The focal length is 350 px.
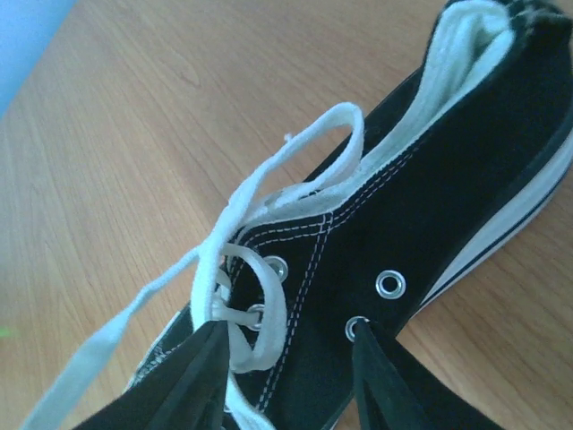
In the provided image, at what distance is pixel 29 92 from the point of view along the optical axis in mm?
442

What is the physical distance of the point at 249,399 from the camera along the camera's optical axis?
0.375 ft

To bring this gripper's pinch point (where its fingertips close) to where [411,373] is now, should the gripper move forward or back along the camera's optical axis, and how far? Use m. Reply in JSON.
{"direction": "back", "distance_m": 0.032}

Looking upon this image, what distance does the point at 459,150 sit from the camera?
0.10 m

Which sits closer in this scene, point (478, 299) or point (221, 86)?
point (478, 299)

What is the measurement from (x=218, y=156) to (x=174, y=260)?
6.9 cm

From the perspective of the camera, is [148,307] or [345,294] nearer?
[345,294]

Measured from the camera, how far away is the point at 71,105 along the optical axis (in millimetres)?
360

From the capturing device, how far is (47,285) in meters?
0.29

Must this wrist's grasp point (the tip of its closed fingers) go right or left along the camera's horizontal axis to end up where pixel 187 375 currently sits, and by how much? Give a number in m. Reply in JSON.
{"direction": "left", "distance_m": 0.019}

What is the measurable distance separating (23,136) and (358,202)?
1.516ft

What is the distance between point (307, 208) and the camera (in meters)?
0.11

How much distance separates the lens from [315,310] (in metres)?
0.11

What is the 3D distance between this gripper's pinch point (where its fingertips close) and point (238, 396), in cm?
3.0

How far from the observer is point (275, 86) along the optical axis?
8.08 inches

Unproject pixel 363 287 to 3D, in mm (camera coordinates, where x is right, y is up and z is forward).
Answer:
(24, -22, 107)

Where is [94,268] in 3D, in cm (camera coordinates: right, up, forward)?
(-14.4, -4.0, 26.1)

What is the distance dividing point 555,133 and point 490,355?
7.3 centimetres

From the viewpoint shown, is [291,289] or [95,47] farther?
[95,47]

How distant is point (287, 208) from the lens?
0.11 meters

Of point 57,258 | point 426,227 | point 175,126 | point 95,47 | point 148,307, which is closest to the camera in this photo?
point 426,227

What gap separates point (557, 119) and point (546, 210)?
3.8 cm

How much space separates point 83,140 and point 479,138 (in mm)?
337

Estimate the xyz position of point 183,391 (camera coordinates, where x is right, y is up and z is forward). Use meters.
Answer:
(-0.017, -0.030, 0.058)

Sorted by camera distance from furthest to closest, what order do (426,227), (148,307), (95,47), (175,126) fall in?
(95,47) → (175,126) → (148,307) → (426,227)

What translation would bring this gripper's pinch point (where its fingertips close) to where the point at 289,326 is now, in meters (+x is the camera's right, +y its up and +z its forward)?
(0.000, -0.002, 0.017)
